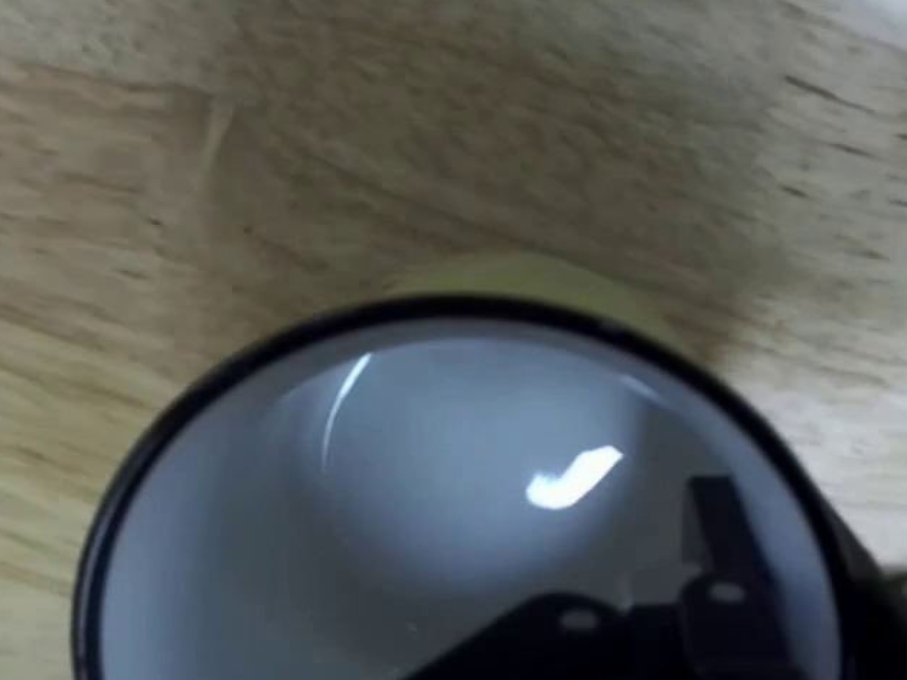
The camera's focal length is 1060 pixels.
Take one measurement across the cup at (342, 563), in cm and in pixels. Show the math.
True span ≈ 9.6 cm
Opposite edges: (74, 629), (792, 455)
Span in the image = √((792 − 74)² + (629 − 455)²) = 739 px
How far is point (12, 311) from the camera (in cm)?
20.7
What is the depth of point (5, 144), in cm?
19.9
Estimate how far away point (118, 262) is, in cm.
20.5
